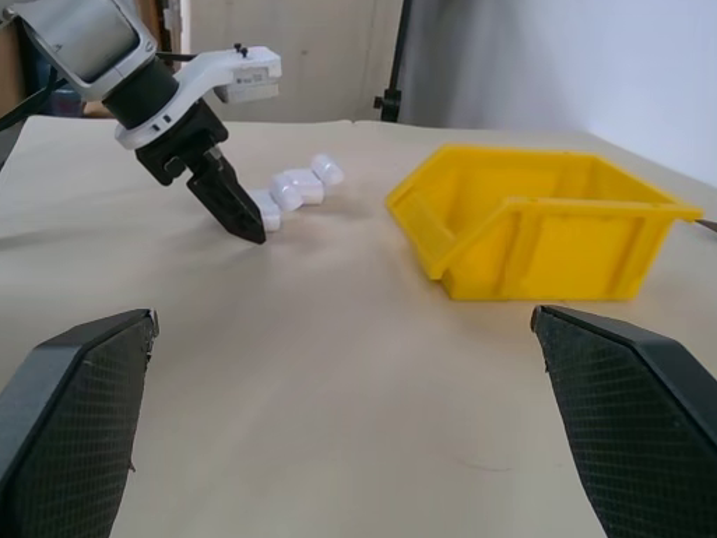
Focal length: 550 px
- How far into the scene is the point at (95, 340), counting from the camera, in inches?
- 3.0 in
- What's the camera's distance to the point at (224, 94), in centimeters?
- 38.3 cm
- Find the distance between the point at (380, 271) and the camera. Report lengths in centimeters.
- 42.1 cm
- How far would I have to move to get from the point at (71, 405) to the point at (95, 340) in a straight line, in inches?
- 0.5 in
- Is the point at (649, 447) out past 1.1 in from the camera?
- Yes
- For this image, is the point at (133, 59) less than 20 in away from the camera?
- Yes
